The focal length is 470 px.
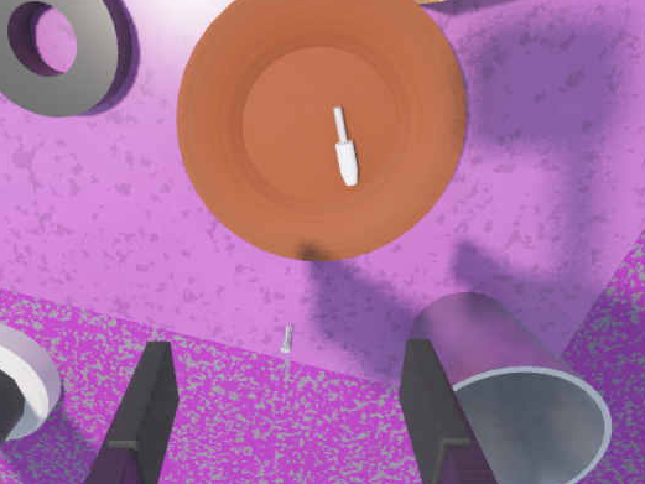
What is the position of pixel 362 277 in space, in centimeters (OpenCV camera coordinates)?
(2.3, 2.1, 28.5)

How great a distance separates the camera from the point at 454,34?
22.8 cm

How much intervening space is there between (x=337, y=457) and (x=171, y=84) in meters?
0.278

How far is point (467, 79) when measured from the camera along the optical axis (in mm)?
238

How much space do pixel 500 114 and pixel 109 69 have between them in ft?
0.627

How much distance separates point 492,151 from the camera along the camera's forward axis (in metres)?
0.253

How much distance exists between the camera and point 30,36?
8.79 inches

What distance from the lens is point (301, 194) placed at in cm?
25.7

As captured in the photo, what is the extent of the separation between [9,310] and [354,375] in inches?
9.03

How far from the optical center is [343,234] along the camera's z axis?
0.258 m

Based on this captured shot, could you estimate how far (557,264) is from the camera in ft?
0.926

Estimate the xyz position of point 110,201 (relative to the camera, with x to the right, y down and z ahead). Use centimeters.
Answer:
(-12.1, -2.3, 26.1)

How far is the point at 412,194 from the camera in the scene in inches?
9.79

